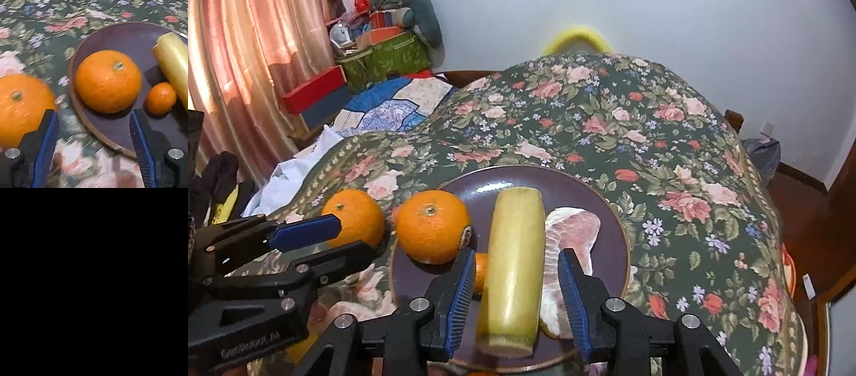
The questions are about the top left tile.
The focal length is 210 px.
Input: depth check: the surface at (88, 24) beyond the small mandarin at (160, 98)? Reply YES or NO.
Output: YES.
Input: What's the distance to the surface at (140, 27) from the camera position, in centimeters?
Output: 27.1
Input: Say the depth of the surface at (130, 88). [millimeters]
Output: 183
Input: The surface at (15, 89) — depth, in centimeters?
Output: 15.3
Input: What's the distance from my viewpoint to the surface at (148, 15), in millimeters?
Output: 351
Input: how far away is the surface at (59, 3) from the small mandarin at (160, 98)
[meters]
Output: 0.292
